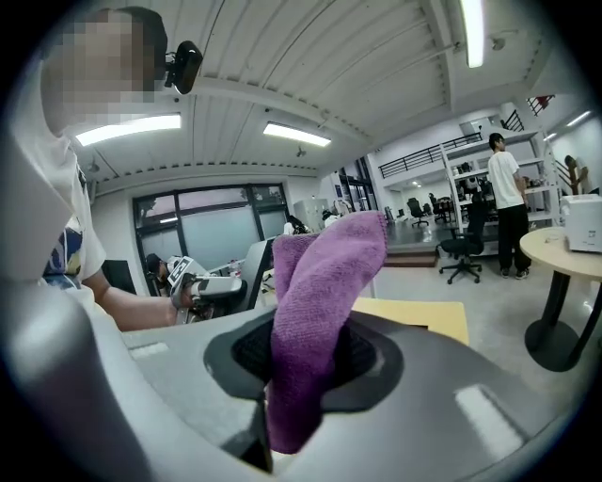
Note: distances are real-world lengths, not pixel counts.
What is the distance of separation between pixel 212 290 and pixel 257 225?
3.219 meters

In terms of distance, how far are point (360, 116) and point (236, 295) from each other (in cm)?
298.2

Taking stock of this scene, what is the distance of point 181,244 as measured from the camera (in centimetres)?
223.2

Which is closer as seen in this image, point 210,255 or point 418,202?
point 210,255

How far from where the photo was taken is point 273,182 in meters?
3.514

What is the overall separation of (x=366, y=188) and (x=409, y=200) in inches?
90.83

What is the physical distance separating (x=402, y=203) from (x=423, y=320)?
8795 mm

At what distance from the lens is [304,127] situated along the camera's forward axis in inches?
79.79

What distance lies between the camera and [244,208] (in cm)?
309.2

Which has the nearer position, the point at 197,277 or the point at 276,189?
the point at 197,277

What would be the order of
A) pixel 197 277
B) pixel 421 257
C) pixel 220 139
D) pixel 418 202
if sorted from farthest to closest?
pixel 418 202 > pixel 421 257 > pixel 220 139 > pixel 197 277

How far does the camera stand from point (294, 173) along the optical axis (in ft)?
11.699

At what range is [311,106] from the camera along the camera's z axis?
1.575 metres

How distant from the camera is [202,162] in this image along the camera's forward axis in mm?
2130

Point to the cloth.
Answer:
(320, 302)

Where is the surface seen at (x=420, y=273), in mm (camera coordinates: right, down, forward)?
(1881, 541, 1964)

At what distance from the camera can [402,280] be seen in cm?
202.1

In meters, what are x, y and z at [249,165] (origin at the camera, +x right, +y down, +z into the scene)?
(-1.246, -1.655, 2.812)
